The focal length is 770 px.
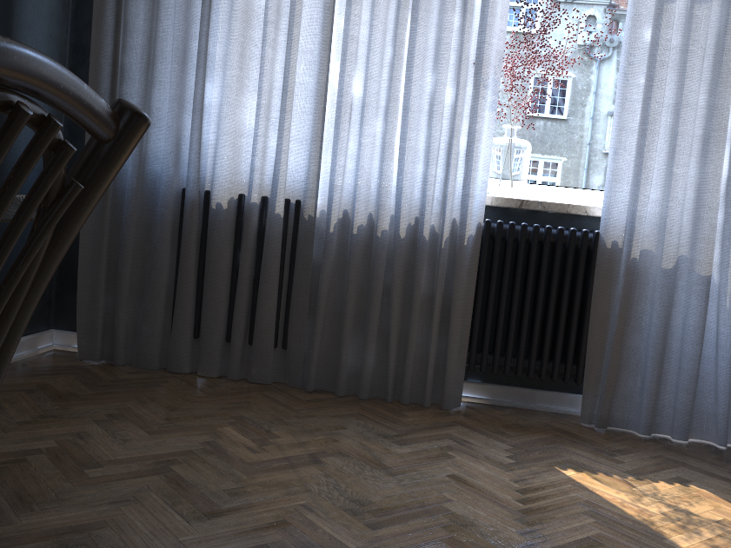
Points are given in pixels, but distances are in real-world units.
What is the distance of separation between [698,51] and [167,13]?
2.01m

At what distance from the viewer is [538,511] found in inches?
79.1

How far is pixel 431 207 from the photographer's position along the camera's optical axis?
2.90m

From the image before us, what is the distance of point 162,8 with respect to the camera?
3.05 meters

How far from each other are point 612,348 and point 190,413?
1.53 m

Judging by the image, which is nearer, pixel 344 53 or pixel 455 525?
pixel 455 525

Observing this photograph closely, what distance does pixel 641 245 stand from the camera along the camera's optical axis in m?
2.84

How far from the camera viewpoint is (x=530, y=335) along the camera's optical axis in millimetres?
3030

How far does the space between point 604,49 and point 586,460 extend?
5.61 feet

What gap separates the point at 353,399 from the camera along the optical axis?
2.97 meters

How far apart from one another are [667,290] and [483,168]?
0.81 metres

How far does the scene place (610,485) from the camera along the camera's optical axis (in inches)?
89.0

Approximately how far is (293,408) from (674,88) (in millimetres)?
1811

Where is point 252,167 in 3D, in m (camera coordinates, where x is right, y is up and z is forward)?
(-0.44, 0.42, 3.02)

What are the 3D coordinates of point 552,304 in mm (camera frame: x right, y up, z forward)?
(713, -116, 2920)

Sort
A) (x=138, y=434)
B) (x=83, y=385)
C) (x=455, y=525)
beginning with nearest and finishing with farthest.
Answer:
1. (x=455, y=525)
2. (x=138, y=434)
3. (x=83, y=385)

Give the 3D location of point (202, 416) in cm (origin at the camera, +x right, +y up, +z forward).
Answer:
(-54, -47, 257)

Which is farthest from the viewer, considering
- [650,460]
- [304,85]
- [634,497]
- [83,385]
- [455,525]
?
[304,85]

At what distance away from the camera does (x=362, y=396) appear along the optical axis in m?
2.98

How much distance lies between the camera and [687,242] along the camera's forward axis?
9.24 ft

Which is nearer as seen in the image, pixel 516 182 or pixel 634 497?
pixel 634 497

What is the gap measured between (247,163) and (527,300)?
1.22 metres

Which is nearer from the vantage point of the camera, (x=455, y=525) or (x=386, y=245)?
(x=455, y=525)
